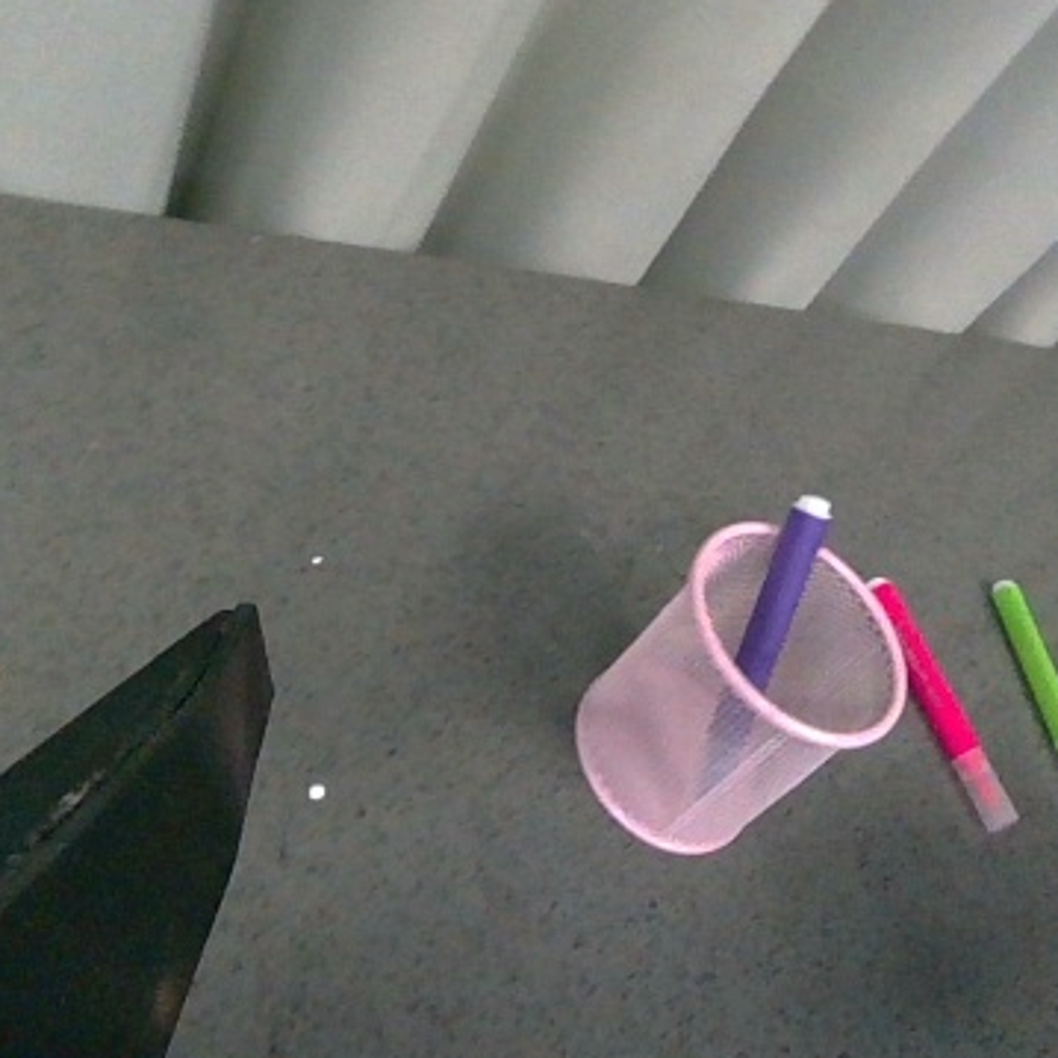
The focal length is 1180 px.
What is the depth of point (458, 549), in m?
0.48
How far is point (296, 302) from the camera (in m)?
0.53
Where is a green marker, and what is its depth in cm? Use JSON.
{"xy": [1021, 629], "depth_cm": 63.5}
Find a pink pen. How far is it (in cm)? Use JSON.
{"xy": [929, 682], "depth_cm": 56.4}
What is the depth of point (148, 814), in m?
0.08
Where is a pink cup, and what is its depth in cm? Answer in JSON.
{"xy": [688, 750], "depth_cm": 40.3}
